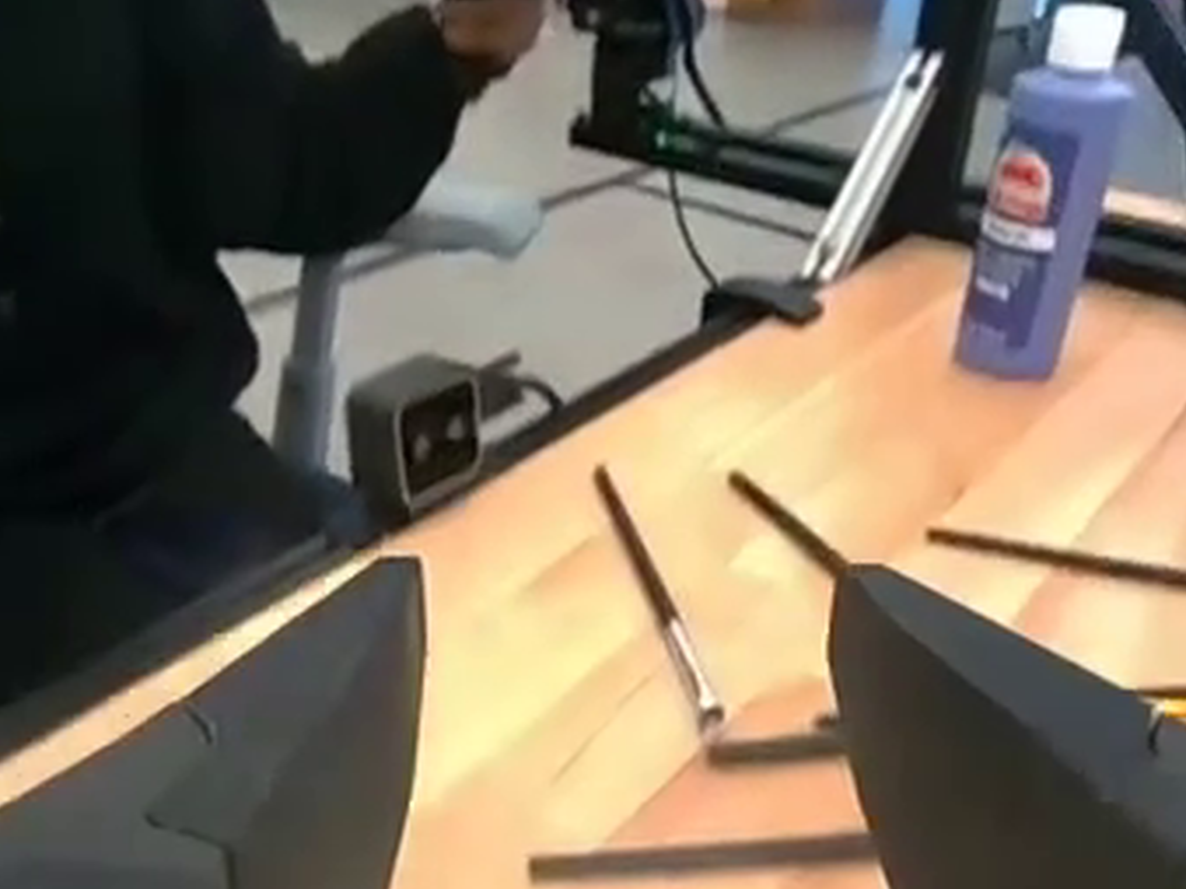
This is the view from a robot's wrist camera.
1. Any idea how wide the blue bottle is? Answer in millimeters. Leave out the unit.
49
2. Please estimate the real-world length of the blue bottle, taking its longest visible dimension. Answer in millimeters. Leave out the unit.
165
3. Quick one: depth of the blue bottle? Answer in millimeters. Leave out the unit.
477
